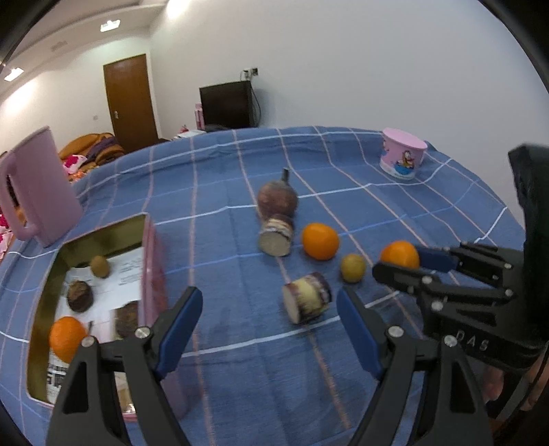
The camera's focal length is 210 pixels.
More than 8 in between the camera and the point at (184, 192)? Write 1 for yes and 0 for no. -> 1
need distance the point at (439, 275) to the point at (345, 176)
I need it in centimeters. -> approx. 23.6 cm
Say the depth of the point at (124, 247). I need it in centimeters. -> approx. 21.5 cm
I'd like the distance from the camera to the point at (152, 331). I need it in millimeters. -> approx. 72 mm
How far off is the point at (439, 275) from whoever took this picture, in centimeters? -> approx. 17.3 cm
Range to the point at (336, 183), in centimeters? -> approx. 32.9 cm
